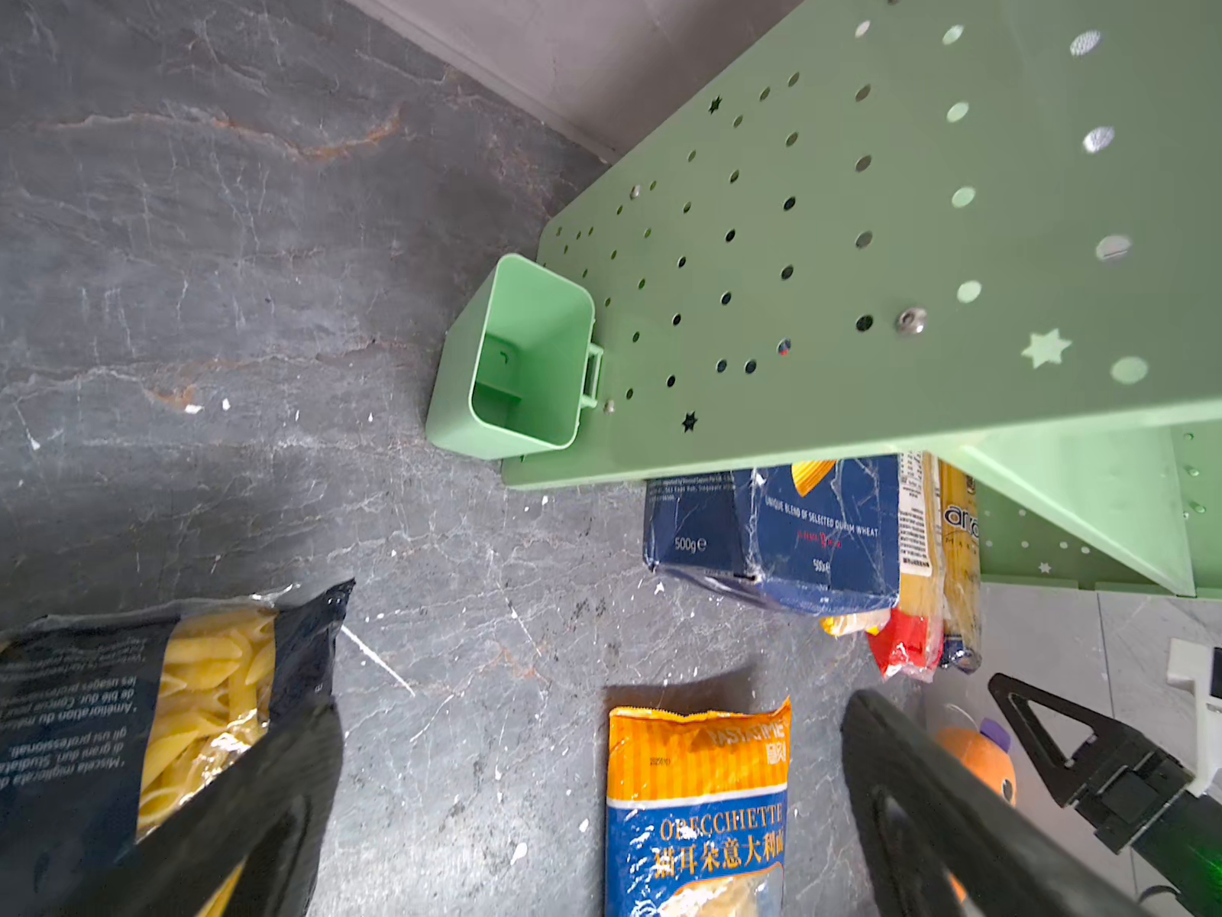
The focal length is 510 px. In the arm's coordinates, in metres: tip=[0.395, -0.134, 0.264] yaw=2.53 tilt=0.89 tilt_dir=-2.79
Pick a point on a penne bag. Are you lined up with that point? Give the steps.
Penne bag: pixel (43, 740)
Spot straight below the gripper: (332, 619)
Gap right in the image ≈ -0.097 m
Gap up in the image ≈ -0.024 m
Image right, in the arm's axes = (cos(yaw), sin(yaw)) = (cos(2.53), sin(2.53)) = (-0.819, 0.574)
Image up, in the arm's axes = (-sin(yaw), cos(yaw)) = (-0.574, -0.819)
Move = gap right × image right + gap up × image up = -0.097 × (-0.819, 0.574) + (-0.024) × (-0.574, -0.819) = (0.093, -0.036) m
Target = tip + move = (0.395, -0.134) + (0.093, -0.036) = (0.488, -0.170) m
Distance to move = √(0.093² + (-0.036)²) = 0.100 m
Lined up (within 0.02 m)? 0.100 ≥ 0.02, so no
